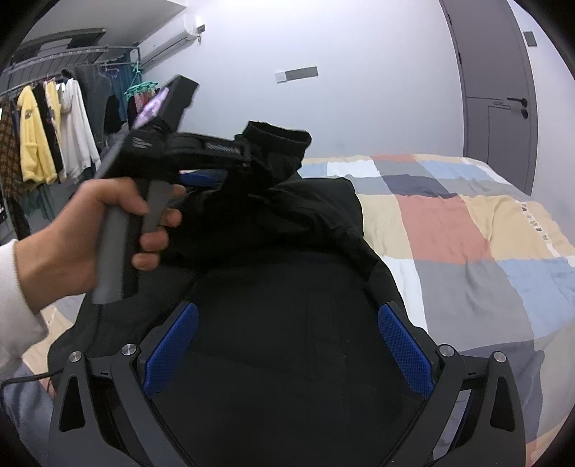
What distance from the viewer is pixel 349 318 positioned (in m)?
0.215

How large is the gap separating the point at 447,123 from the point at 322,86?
3.558 feet

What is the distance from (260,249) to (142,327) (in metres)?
0.200

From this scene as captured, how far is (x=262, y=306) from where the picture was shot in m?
0.232

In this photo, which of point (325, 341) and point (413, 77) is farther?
point (413, 77)

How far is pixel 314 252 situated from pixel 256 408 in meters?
0.220

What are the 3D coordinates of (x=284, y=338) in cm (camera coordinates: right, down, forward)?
(-0.1, 9.2, 19.1)

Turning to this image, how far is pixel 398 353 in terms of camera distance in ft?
0.272

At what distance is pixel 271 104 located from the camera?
158.9cm

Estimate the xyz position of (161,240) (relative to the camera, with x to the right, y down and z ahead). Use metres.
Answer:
(-0.109, 0.001, 0.171)

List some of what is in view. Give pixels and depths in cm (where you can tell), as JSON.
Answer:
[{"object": "black jacket", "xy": [287, 294], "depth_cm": 24.9}, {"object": "sleeve cuff", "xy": [276, 138]}, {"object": "bed", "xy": [467, 223], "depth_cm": 34.3}]

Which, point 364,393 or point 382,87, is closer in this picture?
point 364,393

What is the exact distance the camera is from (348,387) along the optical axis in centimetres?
14.1

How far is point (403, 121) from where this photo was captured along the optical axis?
4.580ft

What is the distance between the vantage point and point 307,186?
1.128 ft

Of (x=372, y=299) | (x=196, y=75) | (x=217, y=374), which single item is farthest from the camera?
(x=196, y=75)

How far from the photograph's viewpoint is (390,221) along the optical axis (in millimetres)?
405

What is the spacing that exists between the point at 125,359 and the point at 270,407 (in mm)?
119
